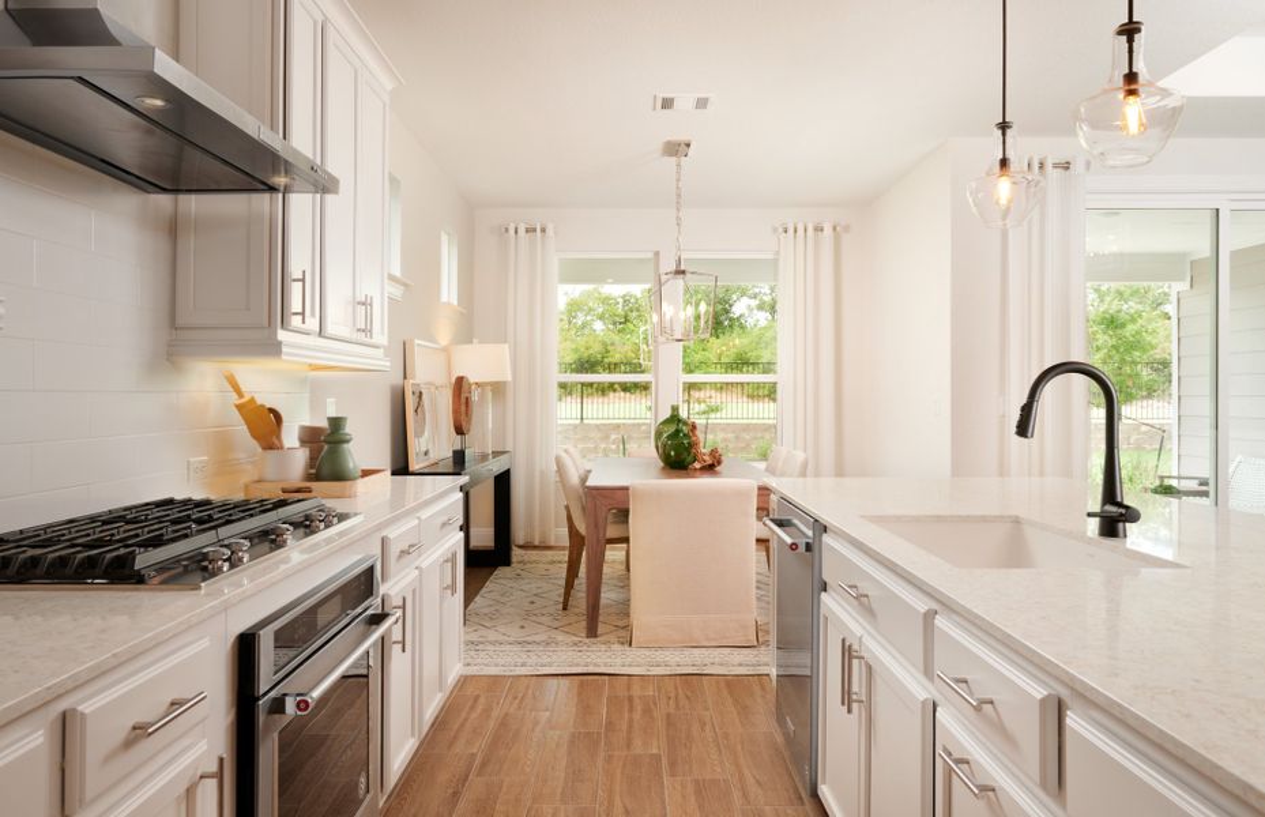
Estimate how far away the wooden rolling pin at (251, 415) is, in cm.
221.7
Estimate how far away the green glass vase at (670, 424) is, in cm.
405.9
